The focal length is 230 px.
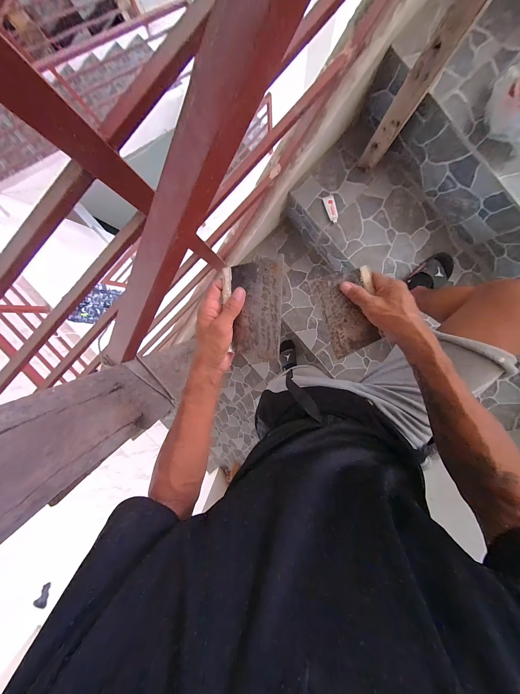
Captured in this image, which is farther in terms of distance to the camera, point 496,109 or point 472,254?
point 472,254

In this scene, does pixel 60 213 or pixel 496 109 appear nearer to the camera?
pixel 60 213

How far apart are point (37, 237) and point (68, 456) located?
1.111 ft

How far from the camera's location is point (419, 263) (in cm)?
80.7

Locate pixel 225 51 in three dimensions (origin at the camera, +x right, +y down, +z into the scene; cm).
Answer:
(-3.1, -26.3, 20.5)

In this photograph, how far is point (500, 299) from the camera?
37.7cm

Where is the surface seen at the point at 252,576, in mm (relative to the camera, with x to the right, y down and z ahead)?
(-9, 259, 259)

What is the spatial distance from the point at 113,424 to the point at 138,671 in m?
0.299

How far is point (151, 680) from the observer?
0.195 m

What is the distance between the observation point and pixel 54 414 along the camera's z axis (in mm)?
343

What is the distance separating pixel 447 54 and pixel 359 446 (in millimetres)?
738

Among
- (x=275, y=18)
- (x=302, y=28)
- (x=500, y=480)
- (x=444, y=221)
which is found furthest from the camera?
(x=444, y=221)

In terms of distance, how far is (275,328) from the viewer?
0.306m

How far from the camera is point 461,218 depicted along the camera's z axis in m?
0.721

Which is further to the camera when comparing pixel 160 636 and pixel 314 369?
pixel 314 369

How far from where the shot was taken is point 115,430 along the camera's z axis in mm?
404

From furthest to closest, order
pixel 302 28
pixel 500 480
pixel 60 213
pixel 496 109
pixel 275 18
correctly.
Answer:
pixel 496 109, pixel 302 28, pixel 60 213, pixel 500 480, pixel 275 18

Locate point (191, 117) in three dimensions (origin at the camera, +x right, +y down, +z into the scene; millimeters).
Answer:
(-70, -235, 235)

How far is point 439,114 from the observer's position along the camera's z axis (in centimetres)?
58.3

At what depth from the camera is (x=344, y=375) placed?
1119 mm

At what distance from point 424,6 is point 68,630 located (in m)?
1.220

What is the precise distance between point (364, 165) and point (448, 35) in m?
0.334

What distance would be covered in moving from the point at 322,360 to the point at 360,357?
177 mm
